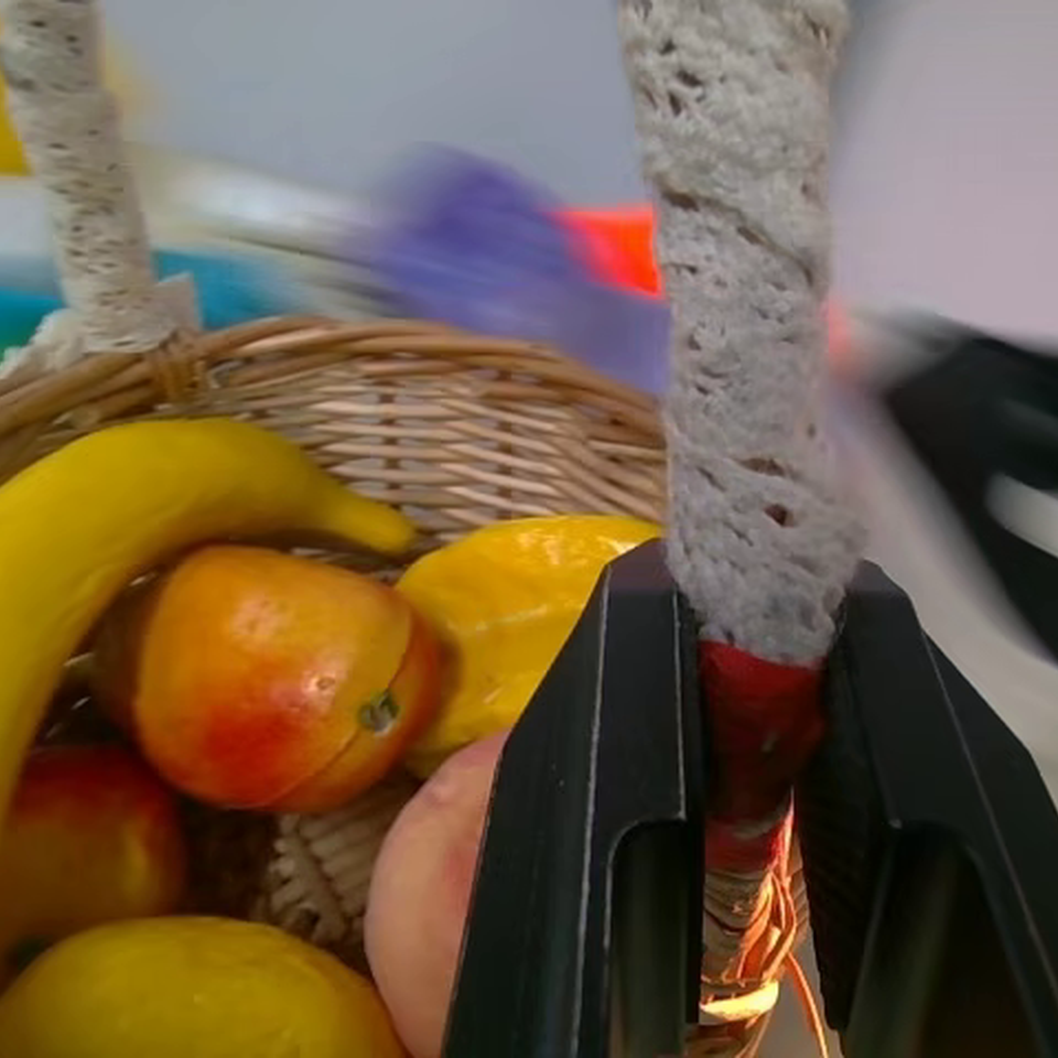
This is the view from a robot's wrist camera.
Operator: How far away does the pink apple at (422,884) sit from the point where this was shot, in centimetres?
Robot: The pink apple at (422,884) sits about 15 centimetres away.
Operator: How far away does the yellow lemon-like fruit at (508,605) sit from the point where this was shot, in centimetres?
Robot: The yellow lemon-like fruit at (508,605) sits about 21 centimetres away.
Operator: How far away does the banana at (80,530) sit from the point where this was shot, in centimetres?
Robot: The banana at (80,530) sits about 17 centimetres away.
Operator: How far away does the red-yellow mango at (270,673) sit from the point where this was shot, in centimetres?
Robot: The red-yellow mango at (270,673) sits about 18 centimetres away.
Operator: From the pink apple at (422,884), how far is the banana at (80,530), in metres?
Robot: They're about 0.10 metres apart.
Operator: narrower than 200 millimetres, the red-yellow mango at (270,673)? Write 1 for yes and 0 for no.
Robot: 1
